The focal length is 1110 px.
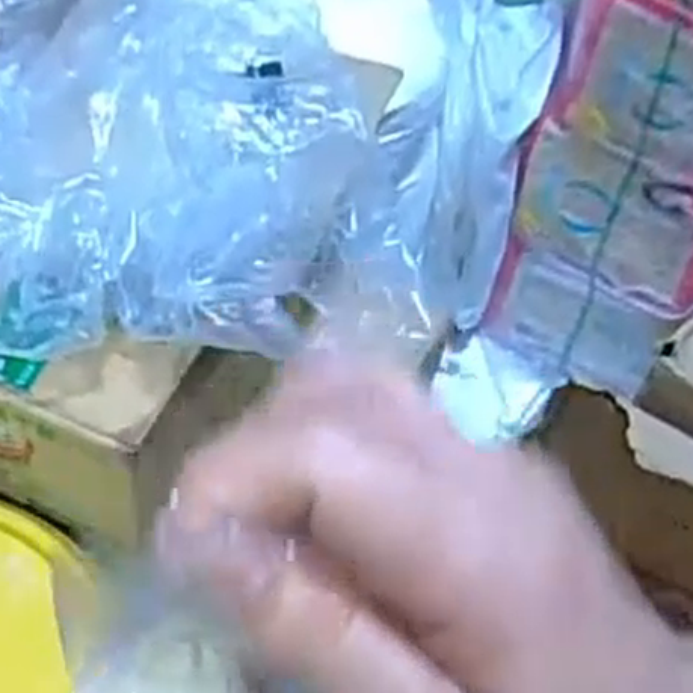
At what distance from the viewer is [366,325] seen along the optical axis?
0.635 metres

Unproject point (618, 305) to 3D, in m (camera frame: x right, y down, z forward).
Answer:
(0.234, -0.032, 1.040)

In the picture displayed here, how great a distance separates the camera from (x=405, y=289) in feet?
2.096

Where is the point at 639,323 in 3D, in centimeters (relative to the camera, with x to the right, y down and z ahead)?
(25.6, -1.6, 105.8)

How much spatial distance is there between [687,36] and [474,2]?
25.3 cm

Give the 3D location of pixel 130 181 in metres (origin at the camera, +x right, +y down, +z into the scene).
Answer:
(-0.116, -0.087, 0.592)

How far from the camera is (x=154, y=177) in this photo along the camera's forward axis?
23.41 inches

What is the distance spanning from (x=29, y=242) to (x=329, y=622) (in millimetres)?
428

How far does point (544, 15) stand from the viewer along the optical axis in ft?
3.335

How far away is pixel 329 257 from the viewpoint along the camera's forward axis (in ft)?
2.083

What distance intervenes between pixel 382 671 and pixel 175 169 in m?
0.441

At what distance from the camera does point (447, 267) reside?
3.529ft

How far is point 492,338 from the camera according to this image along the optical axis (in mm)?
1167

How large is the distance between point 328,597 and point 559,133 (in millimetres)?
860

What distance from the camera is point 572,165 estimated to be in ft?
3.319

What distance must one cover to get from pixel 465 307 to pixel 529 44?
0.813ft

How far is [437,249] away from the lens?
3.473 feet
